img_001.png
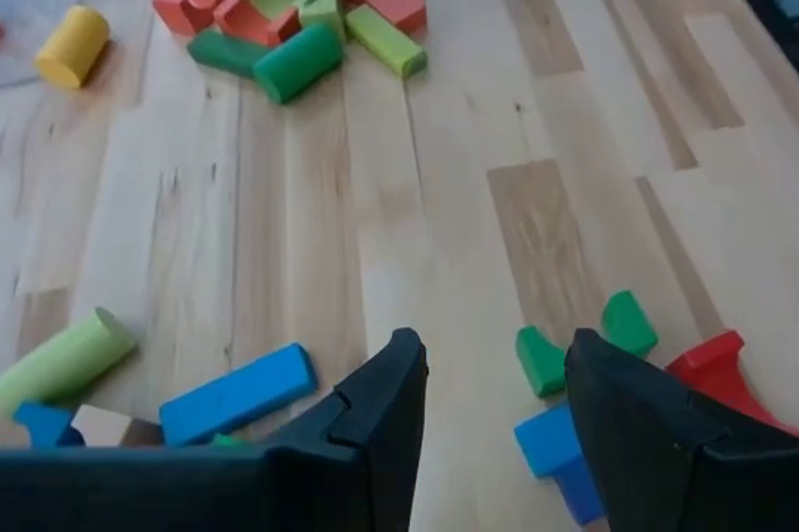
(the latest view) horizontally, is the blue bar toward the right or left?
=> left
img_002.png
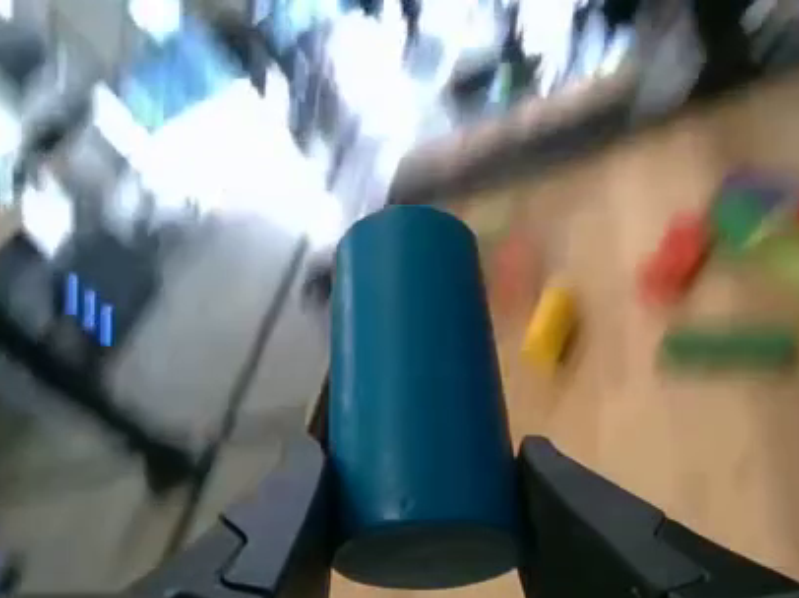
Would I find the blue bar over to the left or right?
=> left
